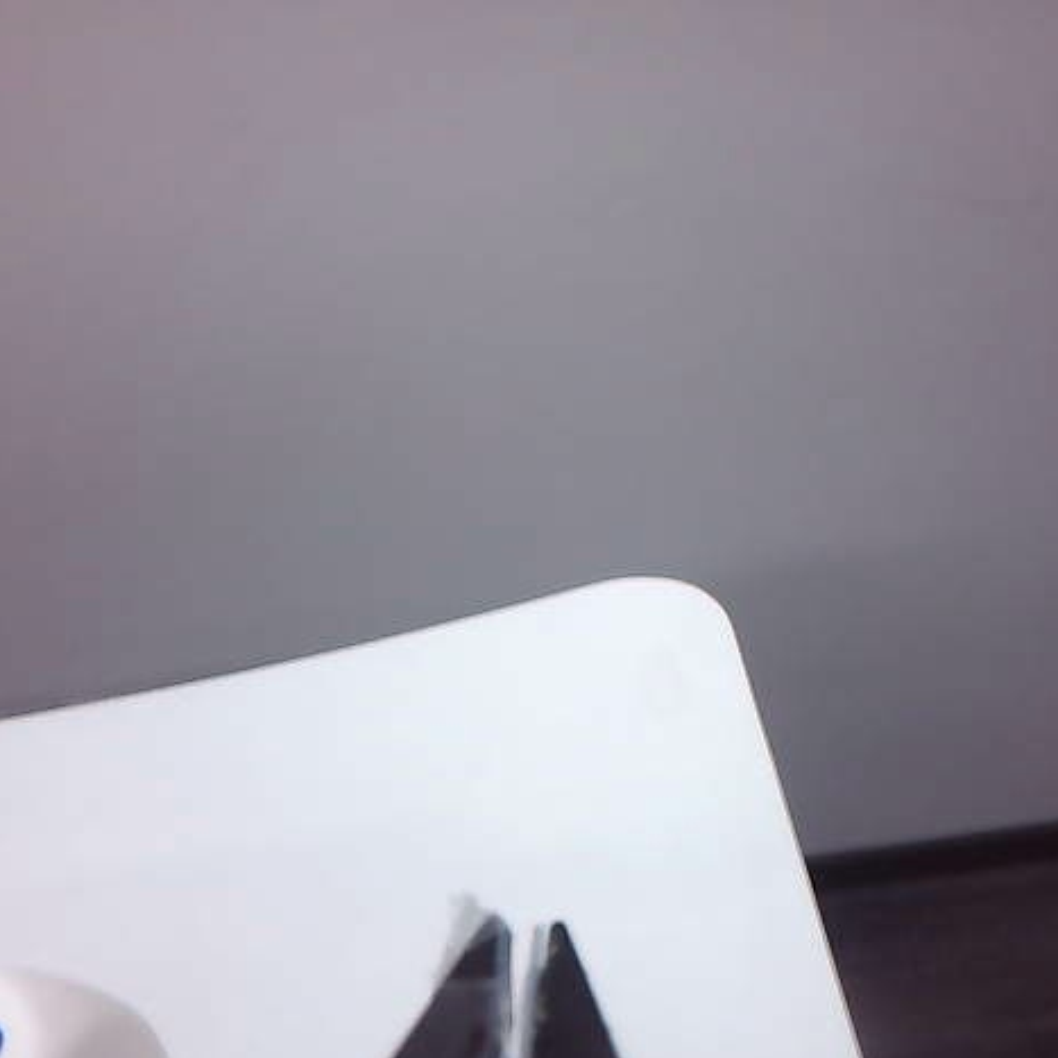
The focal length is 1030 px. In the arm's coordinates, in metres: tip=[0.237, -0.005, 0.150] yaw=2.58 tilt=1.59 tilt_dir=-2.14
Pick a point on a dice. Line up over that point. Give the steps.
Dice: pixel (10, 1031)
Going straight down, the gripper lands: below the picture
Error right in the picture ≈ -0.161 m
Error up in the picture ≈ 0.088 m
Picture right, in the arm's axes = (cos(yaw), sin(yaw)) = (cos(2.58), sin(2.58)) = (-0.846, 0.533)
Picture up, in the arm's axes = (-sin(yaw), cos(yaw)) = (-0.533, -0.846)
Move = error right · picture right + error up · picture up = -0.161 · (-0.846, 0.533) + 0.088 · (-0.533, -0.846) = (0.089, -0.160) m
Goal = tip + move = (0.237, -0.005) + (0.089, -0.160) = (0.326, -0.165) m
Distance to move = √(0.089² + (-0.160)²) = 0.183 m
Lined up to begin with (within 0.02 m)? 0.183 ≥ 0.02, so no
